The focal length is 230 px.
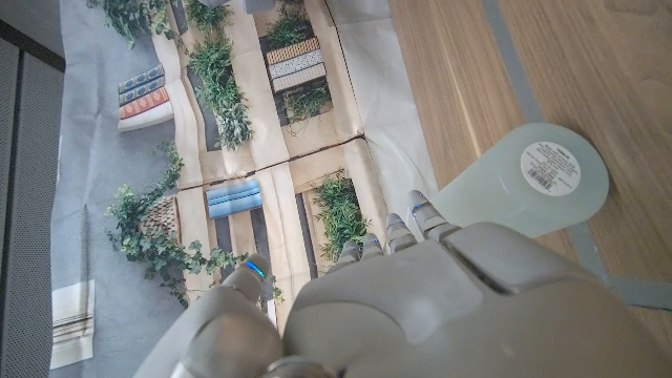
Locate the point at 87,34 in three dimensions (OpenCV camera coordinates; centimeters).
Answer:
(-68.6, -42.2, 64.1)

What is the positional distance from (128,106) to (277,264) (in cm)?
54.5

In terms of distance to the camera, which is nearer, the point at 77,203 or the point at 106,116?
the point at 77,203

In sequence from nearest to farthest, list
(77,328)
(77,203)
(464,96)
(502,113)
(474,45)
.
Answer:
(502,113) → (474,45) → (464,96) → (77,328) → (77,203)

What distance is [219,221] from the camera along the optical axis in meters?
0.519

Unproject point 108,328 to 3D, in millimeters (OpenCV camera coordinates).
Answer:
(-448, 230, 457)

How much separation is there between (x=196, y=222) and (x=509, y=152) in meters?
0.559

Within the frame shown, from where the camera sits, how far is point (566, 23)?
0.548ft

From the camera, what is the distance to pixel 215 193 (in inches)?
20.95

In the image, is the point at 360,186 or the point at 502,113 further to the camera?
the point at 360,186

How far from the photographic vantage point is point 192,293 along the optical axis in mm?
481

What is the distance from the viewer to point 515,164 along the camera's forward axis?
17.1cm

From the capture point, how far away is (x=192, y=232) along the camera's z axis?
50.7 centimetres

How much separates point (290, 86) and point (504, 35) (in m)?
0.422

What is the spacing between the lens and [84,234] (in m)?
0.497

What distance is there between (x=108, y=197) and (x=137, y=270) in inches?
6.62

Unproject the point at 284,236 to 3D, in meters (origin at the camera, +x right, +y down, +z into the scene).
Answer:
(-0.114, 0.071, 0.502)

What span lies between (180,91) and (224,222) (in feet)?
1.053

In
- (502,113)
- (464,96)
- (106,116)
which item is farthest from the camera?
(106,116)

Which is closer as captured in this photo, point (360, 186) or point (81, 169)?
point (360, 186)

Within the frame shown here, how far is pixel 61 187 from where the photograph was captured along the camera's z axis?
21.00 inches

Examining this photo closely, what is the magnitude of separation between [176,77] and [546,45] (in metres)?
0.697

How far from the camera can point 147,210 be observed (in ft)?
1.674
